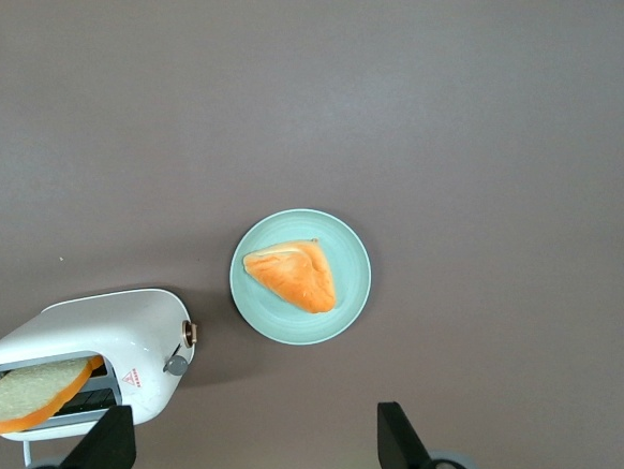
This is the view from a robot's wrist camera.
Euclidean distance to the toaster from fingertips: 14 inches
